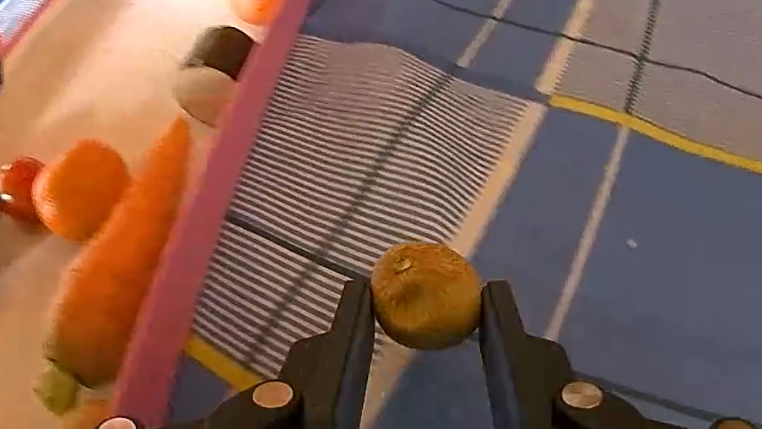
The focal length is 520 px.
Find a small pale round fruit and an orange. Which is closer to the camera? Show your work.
Small pale round fruit: at (424, 290), depth: about 10.9 cm
Orange: at (78, 191), depth: about 15.9 cm
Compare the depths: 10.9 < 15.9
Closer to the camera: small pale round fruit
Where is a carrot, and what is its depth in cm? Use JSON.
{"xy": [100, 293], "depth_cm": 13.5}
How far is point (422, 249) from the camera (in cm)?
11.6
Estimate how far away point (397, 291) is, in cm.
11.0
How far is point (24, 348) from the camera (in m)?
0.145
